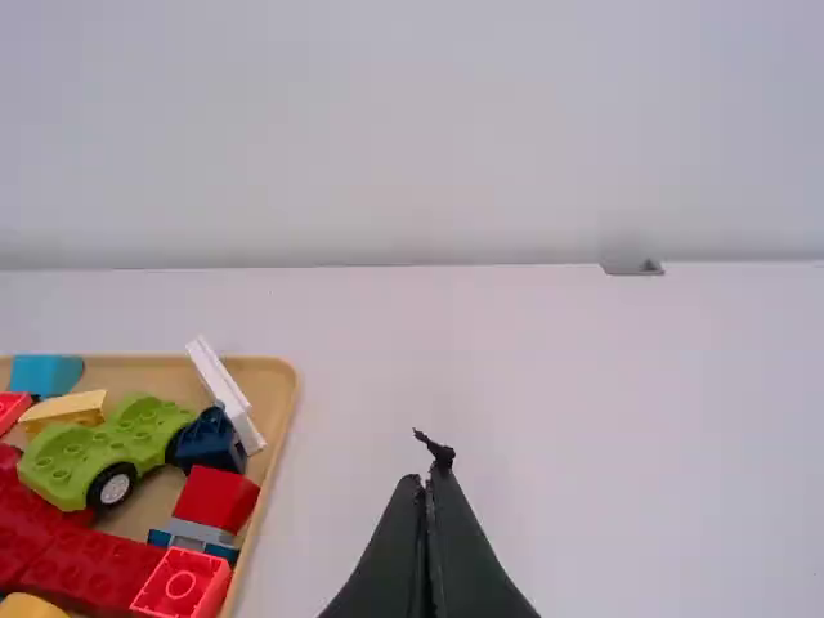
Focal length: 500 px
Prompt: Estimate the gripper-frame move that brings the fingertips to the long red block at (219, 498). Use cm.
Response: It's 11.3cm to the left, 14.0cm down and 13.3cm forward.

